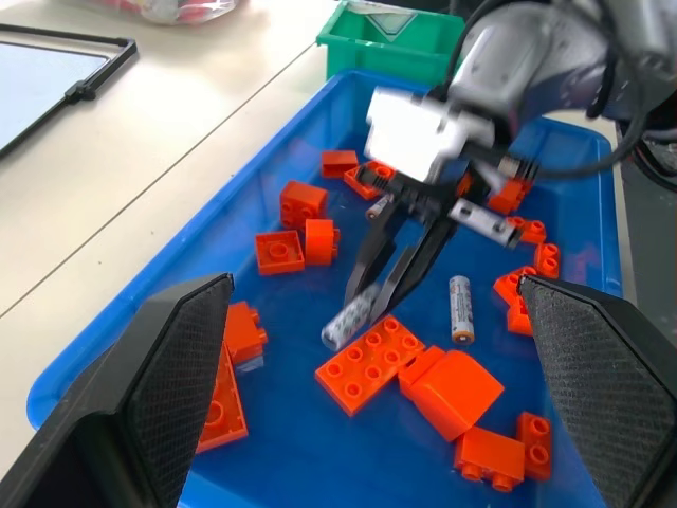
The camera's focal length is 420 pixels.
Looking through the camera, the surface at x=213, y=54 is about 50 centimeters away.
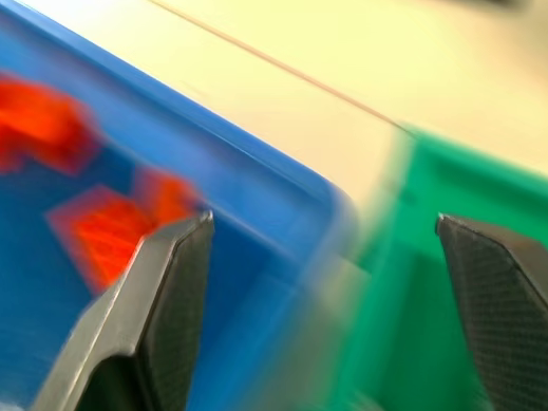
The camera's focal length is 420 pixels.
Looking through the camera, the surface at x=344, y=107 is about 29 centimeters away.
